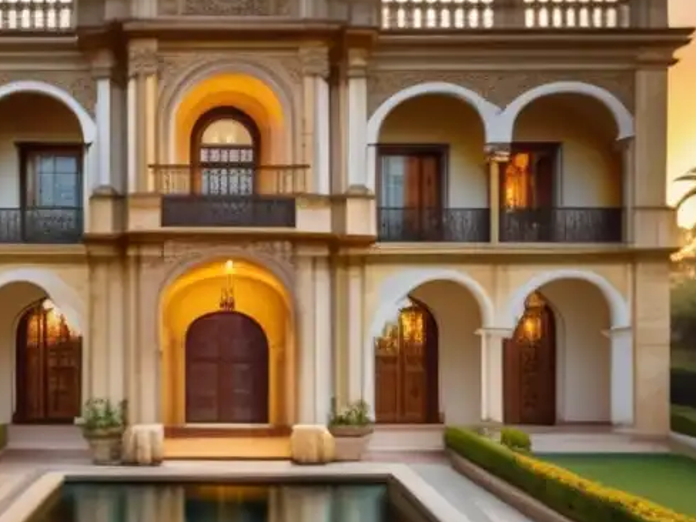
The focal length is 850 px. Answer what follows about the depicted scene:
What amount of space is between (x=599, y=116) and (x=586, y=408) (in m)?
6.77

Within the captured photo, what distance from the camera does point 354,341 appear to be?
59.6 ft

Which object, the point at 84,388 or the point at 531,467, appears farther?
the point at 84,388

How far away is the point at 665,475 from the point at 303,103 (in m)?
9.50

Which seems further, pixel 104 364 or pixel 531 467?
pixel 104 364

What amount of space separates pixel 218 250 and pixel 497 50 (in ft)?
24.6

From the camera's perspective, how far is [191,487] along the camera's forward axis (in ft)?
48.4

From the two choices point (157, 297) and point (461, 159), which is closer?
point (157, 297)

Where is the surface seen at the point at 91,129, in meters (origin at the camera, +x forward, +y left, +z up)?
(17.58, 5.46, 2.82)

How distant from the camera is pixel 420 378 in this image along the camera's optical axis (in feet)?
67.9

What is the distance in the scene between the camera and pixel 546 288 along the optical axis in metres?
20.9

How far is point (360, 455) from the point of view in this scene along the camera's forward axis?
17.2 metres

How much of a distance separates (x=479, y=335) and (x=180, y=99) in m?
8.59

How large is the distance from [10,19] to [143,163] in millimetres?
5928

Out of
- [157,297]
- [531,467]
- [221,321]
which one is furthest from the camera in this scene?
[221,321]

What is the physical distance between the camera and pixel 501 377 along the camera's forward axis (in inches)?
746

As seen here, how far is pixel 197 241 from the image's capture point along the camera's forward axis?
16599mm

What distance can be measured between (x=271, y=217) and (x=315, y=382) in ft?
11.2

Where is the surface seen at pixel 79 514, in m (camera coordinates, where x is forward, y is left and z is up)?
(12.58, 4.07, -3.84)

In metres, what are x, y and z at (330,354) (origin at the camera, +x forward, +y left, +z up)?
(17.41, 0.40, -1.88)

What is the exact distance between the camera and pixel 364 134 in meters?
18.2

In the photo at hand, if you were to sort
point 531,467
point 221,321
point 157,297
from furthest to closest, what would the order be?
1. point 221,321
2. point 157,297
3. point 531,467

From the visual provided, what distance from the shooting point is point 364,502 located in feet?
46.1
